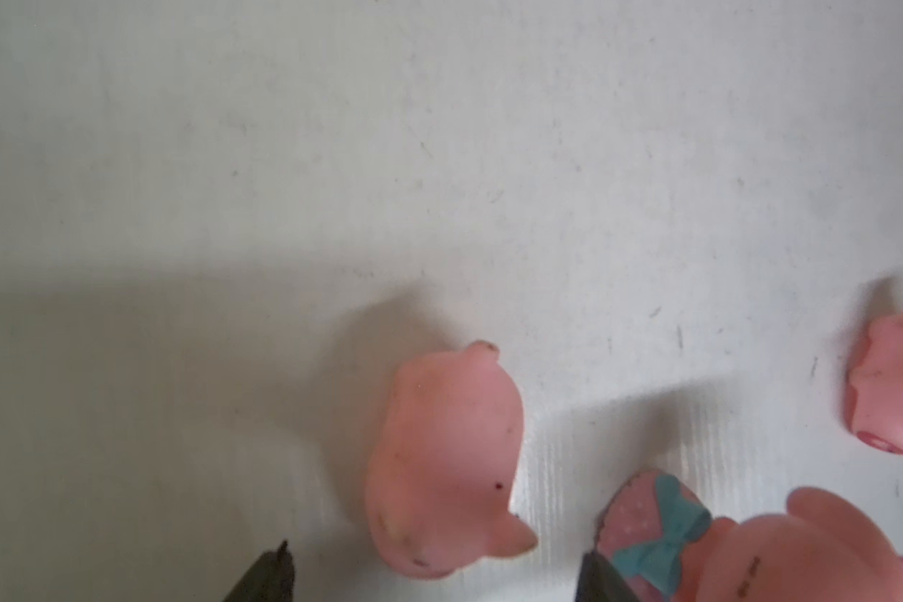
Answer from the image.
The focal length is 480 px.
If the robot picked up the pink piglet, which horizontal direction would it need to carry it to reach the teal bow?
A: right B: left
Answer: A: right
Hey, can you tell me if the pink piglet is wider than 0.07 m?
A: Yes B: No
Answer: B: No
